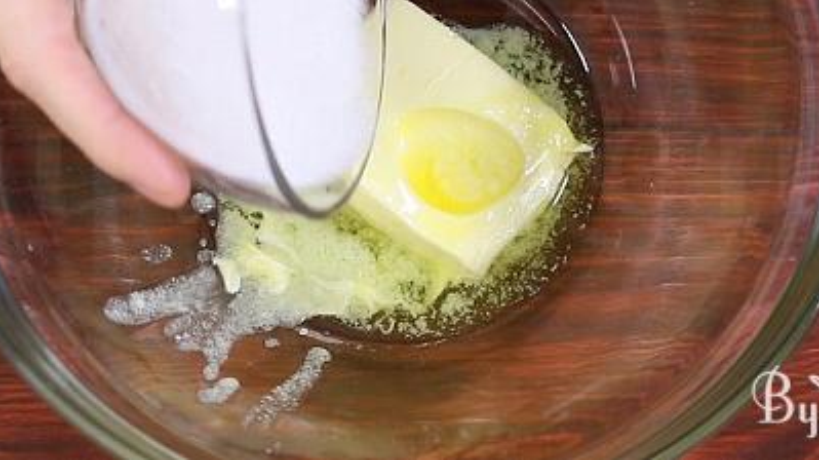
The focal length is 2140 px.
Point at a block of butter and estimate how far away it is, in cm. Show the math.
Location: (458, 148)
Endpoints: (411, 3), (485, 272)
Span in the image = sqrt((485 - 411)**2 + (272 - 3)**2) = 279 px
Physical span ~ 7.8 cm
Depth = focal length * physical span / span in the image = 2140 * 7.8 / 279 = 59.8 cm
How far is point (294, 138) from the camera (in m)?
0.51
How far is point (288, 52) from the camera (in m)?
0.51
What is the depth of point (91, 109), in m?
0.51
